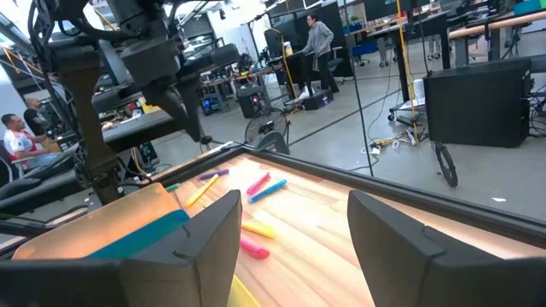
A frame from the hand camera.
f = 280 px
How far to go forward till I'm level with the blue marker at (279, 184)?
15.7 inches

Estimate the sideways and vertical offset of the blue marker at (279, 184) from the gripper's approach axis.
right 0.3 inches; down 7.6 inches

